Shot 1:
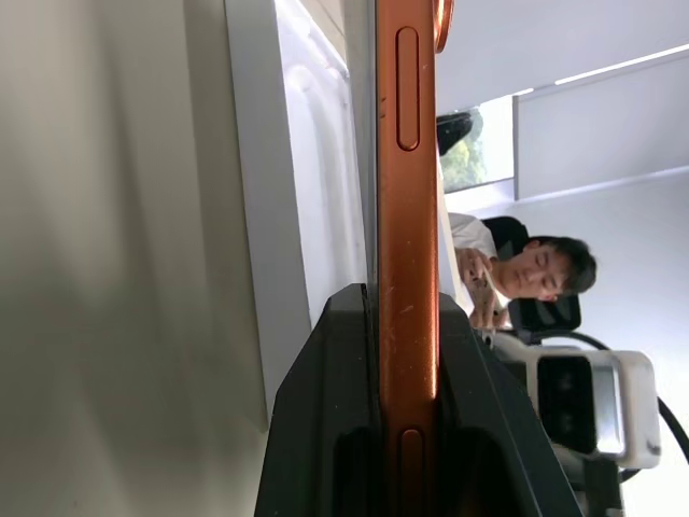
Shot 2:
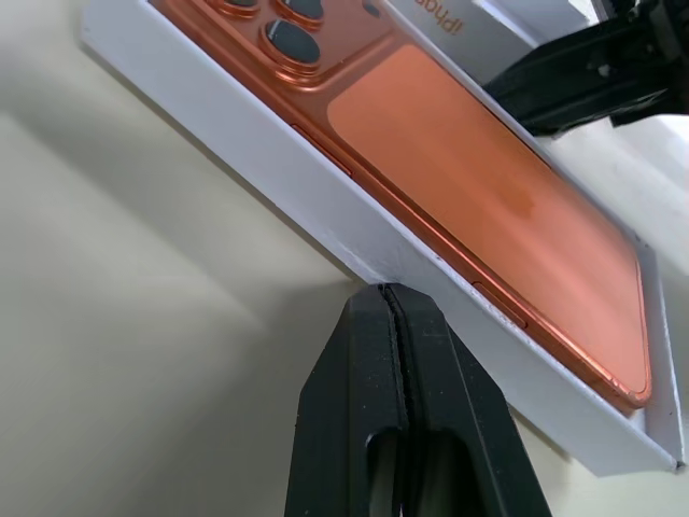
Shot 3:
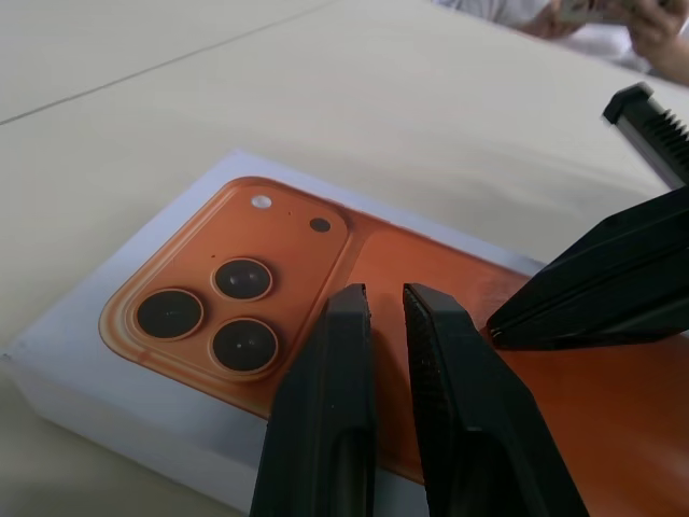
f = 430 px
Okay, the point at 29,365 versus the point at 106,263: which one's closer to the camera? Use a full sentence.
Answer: Of the point at 29,365 and the point at 106,263, the one in front from the camera's view is the point at 29,365.
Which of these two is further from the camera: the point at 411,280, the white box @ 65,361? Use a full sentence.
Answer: Of the point at 411,280 and the white box @ 65,361, the one sitting further away is the point at 411,280.
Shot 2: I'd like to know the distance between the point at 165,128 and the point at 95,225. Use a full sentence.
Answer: The real-world distance between the point at 165,128 and the point at 95,225 is approximately 31 millimeters.
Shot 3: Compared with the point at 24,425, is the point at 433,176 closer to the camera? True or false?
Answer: False
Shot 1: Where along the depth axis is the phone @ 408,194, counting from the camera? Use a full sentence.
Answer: Measured from the camera, the phone @ 408,194 is 62 millimeters away.
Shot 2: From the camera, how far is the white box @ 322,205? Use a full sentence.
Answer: The white box @ 322,205 has a depth from the camera of 94 millimeters.
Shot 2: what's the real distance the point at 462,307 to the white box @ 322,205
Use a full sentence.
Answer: The straight-line distance between the point at 462,307 and the white box @ 322,205 is 38 millimeters.
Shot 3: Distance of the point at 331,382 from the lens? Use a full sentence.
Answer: The camera is separated from the point at 331,382 by 63 millimeters.
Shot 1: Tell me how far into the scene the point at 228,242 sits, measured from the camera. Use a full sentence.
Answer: The camera is separated from the point at 228,242 by 147 millimeters.
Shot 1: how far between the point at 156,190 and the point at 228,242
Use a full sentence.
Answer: The point at 228,242 lies at a distance from the point at 156,190 of about 35 millimeters.
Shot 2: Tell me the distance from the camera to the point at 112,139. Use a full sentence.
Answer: Seen from the camera, the point at 112,139 lies at a depth of 95 millimeters.
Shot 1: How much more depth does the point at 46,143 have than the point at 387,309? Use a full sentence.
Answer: The additional distance from the camera to the point at 46,143, beyond the point at 387,309, is 29 millimeters.
